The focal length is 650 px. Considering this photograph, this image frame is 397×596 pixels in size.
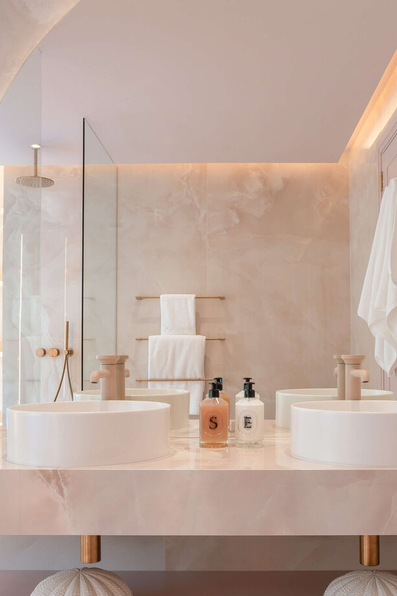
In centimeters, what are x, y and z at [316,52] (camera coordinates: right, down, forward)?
(38, -76, 219)

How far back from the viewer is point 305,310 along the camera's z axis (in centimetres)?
207

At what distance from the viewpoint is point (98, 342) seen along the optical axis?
2097 mm

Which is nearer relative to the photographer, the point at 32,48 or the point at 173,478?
the point at 173,478

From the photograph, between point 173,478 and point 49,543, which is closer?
point 173,478

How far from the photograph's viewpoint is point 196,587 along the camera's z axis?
187 centimetres

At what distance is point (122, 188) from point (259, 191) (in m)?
0.43

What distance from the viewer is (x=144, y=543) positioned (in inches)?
82.5

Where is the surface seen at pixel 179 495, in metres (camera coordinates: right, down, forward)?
(-0.05, 0.46, 1.46)

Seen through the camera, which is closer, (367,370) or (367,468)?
(367,468)

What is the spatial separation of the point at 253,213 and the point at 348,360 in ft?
1.82

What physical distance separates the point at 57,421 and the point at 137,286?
652mm

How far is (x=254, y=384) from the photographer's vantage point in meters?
2.04

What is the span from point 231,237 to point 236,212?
3.2 inches

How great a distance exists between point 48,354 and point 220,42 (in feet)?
3.75

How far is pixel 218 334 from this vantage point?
2059mm

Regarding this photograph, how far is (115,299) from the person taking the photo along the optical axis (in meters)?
2.11

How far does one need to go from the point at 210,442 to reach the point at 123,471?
0.39m

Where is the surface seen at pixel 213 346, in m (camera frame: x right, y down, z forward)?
(0.05, 0.16, 2.05)

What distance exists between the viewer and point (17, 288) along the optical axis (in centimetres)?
222

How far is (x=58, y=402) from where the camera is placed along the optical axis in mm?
2019
